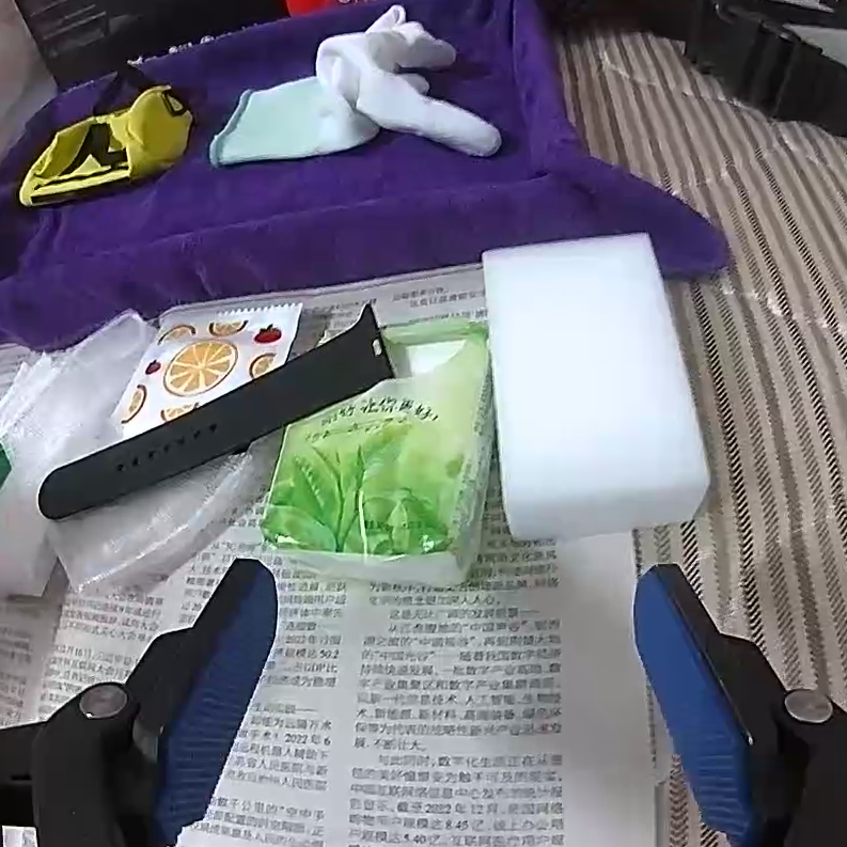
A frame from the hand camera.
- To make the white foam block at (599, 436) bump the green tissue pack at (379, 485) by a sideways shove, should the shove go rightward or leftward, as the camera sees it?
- Leftward
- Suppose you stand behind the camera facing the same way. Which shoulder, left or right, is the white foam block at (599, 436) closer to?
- Right
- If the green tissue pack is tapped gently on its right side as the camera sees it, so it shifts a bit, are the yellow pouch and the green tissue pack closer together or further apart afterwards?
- Closer together
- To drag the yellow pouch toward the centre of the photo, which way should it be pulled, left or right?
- Right
